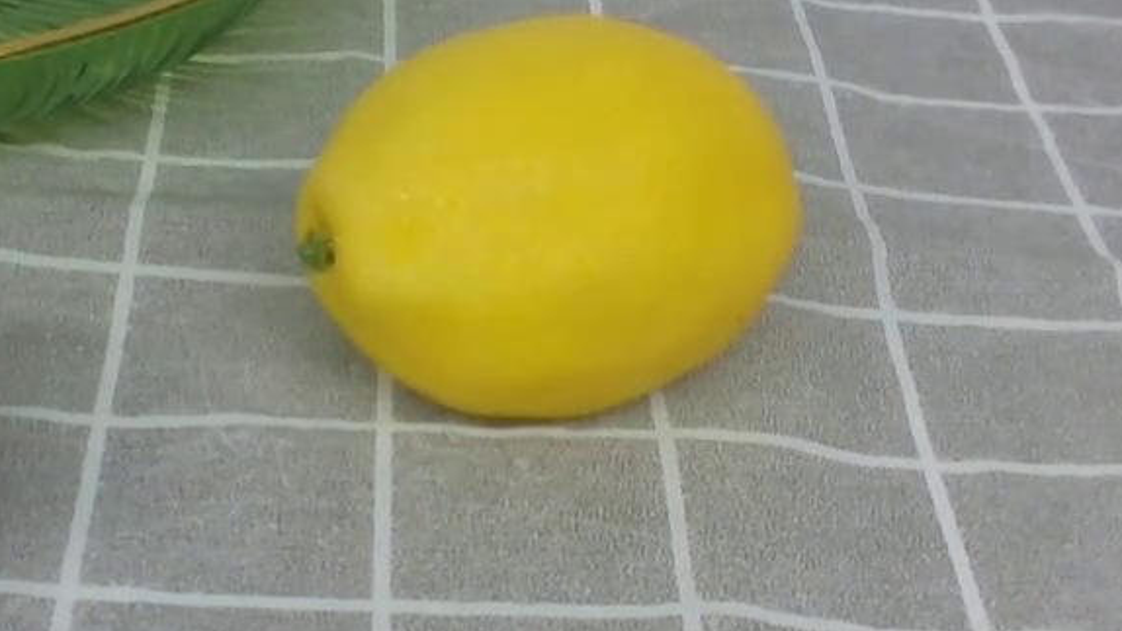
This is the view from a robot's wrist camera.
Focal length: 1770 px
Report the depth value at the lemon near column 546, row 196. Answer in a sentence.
From the lens, the lemon near column 546, row 196 is about 27.2 centimetres away.
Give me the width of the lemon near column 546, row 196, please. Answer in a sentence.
For the lemon near column 546, row 196, the width is 8.2 centimetres.
